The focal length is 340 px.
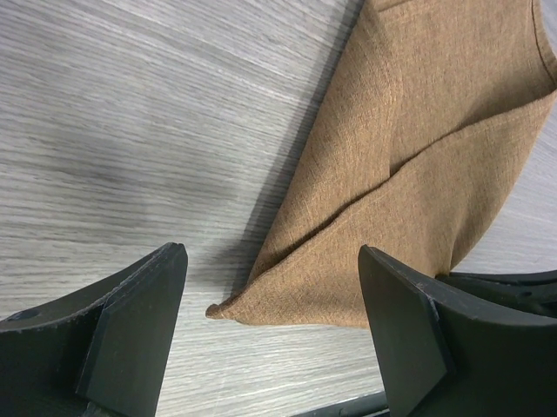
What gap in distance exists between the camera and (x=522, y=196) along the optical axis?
0.38 m

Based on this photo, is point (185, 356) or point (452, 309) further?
point (185, 356)

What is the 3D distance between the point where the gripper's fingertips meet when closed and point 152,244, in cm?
6.4

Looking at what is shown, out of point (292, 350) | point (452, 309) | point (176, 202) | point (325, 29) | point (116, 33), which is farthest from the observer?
point (292, 350)

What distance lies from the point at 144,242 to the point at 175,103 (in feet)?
0.23

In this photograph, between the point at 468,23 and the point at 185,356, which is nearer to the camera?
the point at 185,356

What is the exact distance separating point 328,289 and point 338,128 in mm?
109

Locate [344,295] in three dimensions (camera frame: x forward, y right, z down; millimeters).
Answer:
(245, 46, 61)

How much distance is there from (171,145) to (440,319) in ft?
0.45

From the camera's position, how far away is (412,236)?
27.5 centimetres

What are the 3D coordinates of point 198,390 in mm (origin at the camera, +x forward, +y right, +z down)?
(209, -50, 111)

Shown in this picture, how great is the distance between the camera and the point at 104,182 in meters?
0.15

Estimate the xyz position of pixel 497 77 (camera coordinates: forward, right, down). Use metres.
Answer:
(0.293, 0.189, -0.115)

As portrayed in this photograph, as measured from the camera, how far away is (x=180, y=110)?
6.37 inches

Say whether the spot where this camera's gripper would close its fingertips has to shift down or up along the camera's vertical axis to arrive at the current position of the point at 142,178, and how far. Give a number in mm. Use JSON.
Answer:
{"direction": "up", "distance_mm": 33}

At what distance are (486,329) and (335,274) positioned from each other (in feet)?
0.58

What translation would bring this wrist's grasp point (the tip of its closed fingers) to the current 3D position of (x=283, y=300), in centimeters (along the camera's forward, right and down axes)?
(6.3, 0.6, 3.8)

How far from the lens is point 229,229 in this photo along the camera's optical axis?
7.56 inches

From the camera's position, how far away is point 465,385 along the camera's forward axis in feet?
0.22

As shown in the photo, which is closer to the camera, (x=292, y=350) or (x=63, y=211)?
(x=63, y=211)

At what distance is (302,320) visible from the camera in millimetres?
223

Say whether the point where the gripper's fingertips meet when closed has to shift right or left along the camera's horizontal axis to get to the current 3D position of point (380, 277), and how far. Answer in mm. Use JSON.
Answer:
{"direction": "right", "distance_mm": 39}

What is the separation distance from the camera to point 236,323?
0.21 m

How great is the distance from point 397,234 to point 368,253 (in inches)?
5.59

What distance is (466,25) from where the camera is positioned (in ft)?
0.84

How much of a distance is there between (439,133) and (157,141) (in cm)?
21.5

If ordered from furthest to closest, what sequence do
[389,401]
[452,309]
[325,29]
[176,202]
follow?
1. [325,29]
2. [176,202]
3. [389,401]
4. [452,309]
